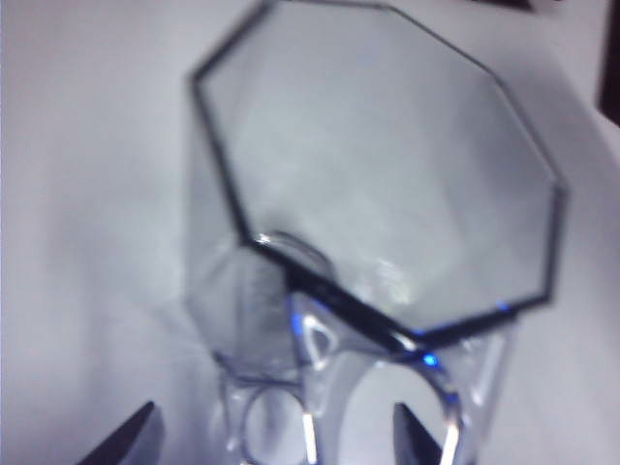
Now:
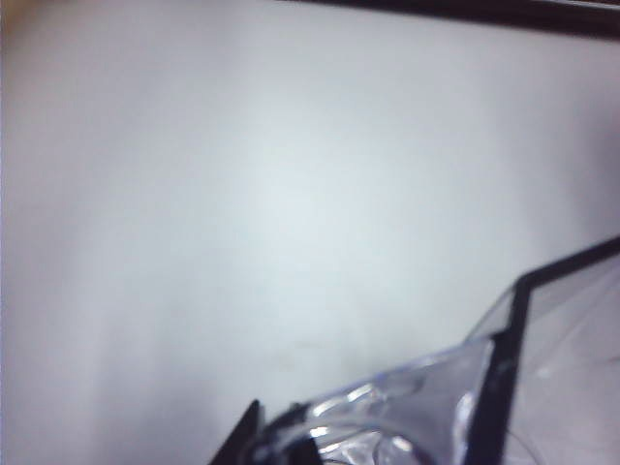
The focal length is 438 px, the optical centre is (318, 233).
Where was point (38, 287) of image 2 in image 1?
out of view
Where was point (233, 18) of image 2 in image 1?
out of view
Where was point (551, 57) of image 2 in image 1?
[473, 23]
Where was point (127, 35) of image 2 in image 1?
out of view
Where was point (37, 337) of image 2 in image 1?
out of view
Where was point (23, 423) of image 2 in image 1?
out of view
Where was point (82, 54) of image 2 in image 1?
out of view
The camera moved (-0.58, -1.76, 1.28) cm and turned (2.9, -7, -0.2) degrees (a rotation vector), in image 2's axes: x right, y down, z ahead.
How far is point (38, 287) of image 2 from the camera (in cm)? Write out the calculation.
In image 1: out of view, so can't triangulate
Depth by eye ≈ 15.6 cm
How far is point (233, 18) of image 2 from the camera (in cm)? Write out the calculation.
In image 1: out of view, so can't triangulate
Depth by eye ≈ 24.8 cm
